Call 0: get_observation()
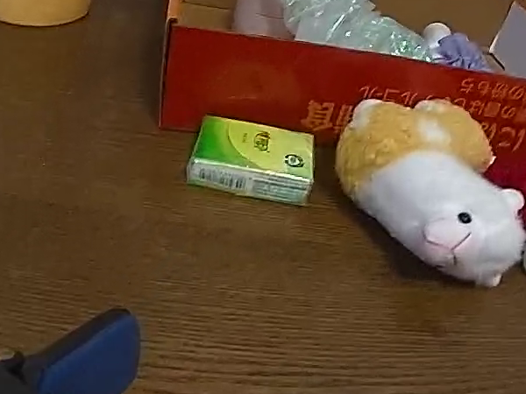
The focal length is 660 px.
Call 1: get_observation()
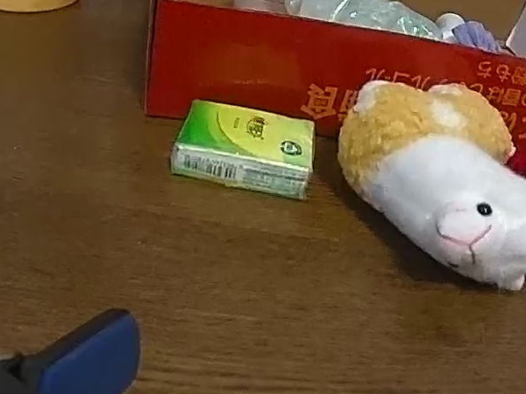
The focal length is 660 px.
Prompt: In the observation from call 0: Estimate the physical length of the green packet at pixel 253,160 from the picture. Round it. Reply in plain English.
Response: Tip to tip, the green packet at pixel 253,160 measures about 0.07 meters.

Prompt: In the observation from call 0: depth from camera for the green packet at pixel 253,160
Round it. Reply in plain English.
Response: The green packet at pixel 253,160 sits 0.35 meters from the camera.

